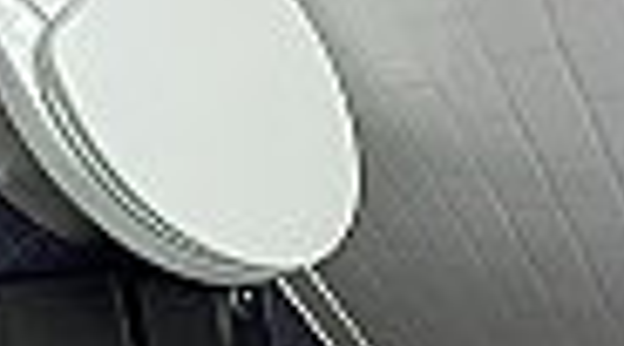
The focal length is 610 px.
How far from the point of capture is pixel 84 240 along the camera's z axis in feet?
3.25

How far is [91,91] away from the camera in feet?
1.88

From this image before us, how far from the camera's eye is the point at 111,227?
64.8 centimetres

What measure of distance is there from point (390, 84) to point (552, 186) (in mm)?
250

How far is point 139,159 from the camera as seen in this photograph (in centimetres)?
60.2

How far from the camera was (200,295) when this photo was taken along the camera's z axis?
0.86m

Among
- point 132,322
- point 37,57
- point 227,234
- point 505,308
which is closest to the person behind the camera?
point 37,57

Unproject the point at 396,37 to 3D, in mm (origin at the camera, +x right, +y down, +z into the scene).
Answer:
(104, -170, 803)

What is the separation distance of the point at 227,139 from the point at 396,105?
0.951ft

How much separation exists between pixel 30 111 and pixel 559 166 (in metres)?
0.63

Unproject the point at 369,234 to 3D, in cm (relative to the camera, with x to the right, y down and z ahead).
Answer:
(10.1, 11.1, 110.6)

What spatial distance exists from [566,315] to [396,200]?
0.32 metres

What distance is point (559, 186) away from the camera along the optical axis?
0.83 metres

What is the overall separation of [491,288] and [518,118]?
0.36 meters

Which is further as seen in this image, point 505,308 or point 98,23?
point 505,308

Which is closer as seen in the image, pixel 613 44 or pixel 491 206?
pixel 613 44

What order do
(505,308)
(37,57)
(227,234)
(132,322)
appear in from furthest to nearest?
(505,308) > (132,322) > (227,234) > (37,57)

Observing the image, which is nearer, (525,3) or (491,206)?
(525,3)

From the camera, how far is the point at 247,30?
0.73 metres

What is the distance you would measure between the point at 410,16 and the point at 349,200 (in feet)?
0.79

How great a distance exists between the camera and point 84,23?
1.900ft

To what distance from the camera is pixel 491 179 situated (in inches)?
34.73

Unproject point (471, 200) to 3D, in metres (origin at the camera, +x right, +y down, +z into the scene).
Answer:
(0.230, 0.042, 0.926)
